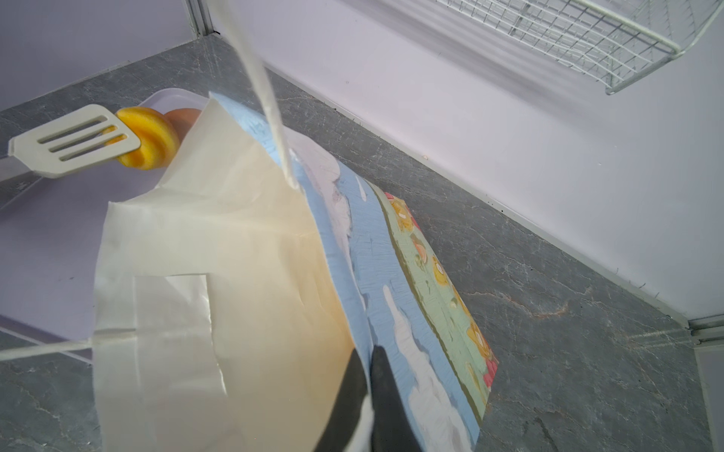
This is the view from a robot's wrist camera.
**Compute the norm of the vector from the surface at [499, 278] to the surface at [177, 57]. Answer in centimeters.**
~74.2 cm.

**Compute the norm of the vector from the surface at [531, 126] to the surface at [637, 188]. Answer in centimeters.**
~17.6 cm.

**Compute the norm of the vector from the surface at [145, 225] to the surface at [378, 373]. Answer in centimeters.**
~20.2 cm.

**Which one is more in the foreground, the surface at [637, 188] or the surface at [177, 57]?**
The surface at [637, 188].

